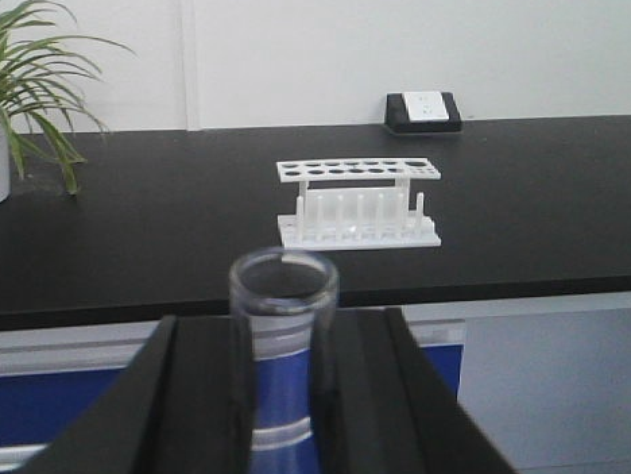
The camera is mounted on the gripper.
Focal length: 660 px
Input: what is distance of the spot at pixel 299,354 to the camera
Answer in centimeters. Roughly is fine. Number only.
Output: 10
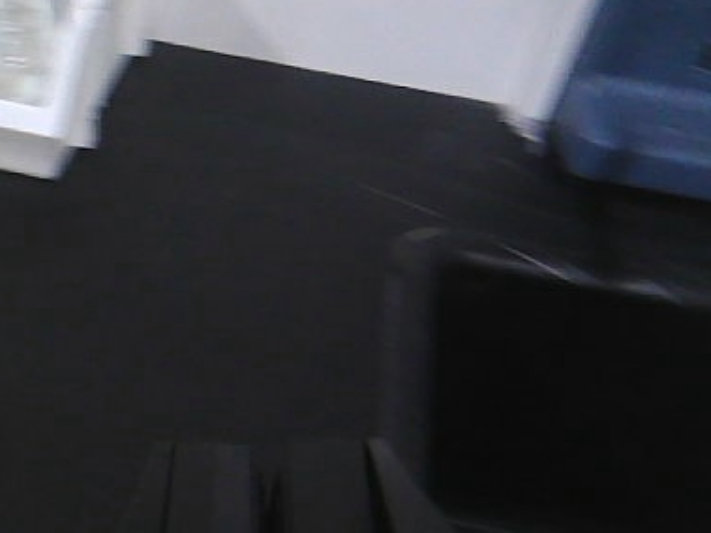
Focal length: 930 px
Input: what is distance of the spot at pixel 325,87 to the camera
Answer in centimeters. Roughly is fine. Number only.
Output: 77
